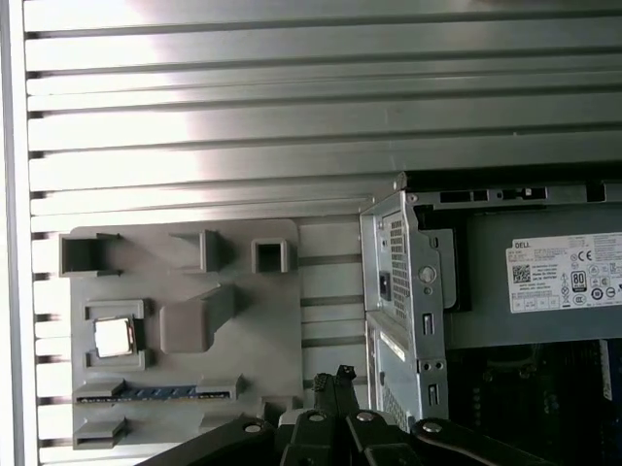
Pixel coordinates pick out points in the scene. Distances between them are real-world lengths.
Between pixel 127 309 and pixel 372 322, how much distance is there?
0.226 metres

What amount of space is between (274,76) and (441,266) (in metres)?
0.271

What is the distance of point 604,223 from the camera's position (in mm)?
224

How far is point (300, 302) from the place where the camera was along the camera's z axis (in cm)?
37.6

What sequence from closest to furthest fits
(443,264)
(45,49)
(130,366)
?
(443,264) < (130,366) < (45,49)

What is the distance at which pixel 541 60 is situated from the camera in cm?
38.7

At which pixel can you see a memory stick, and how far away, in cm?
(160,392), 35.3 cm

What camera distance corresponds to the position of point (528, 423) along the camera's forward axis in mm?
360

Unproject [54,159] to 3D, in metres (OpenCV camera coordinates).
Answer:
(-0.252, -0.078, 0.377)

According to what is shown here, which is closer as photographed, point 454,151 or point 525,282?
point 525,282

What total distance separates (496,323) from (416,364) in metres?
0.056

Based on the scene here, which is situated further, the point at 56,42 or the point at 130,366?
the point at 56,42

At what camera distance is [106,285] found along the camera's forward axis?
366 mm

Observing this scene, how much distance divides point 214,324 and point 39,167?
263mm

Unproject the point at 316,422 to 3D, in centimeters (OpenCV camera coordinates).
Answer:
(0.2, 5.0, 10.4)

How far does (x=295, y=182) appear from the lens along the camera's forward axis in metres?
0.381

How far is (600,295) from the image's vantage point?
0.733 ft

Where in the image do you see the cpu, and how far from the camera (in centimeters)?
(113,338), 35.2 centimeters

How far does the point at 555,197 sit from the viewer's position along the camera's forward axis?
215 millimetres
